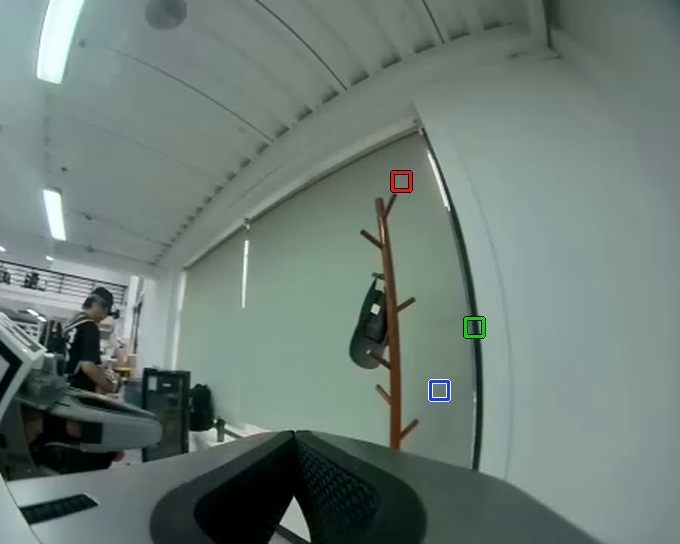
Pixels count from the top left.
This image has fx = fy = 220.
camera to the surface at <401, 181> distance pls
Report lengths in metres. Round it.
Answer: 1.4 meters
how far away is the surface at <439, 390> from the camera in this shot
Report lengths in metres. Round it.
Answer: 1.0 meters
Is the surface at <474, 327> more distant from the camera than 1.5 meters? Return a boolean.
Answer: false
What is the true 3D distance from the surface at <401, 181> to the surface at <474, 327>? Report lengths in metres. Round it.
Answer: 0.9 meters
